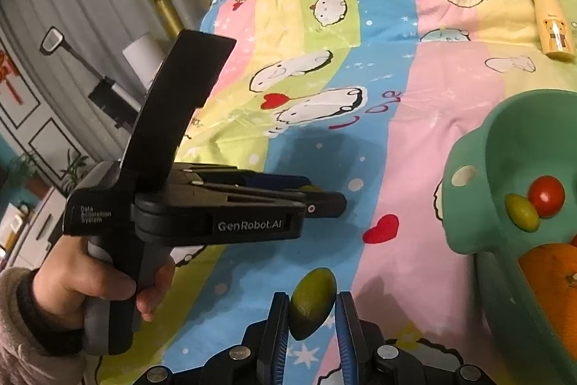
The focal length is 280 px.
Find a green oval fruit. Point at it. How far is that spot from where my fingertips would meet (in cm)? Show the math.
Where the fingertips would meet: at (313, 305), depth ≈ 12.9 cm
Green oval fruit: at (314, 295), depth ≈ 11.4 cm
Forward = object depth - fingertip depth = 11.4 - 12.9 = -1.5 cm
Right of the fingertips ≈ 0.0 cm
Down from the fingertips ≈ -0.9 cm
Distance = √(forward² + right² + down²) = √((-1.5)² + 0.0² + (-0.9)²) = 1.7 cm
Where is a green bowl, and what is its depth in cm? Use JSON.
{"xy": [535, 133], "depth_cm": 13.0}
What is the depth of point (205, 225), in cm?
11.0
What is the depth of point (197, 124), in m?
0.433
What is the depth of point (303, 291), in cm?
11.6
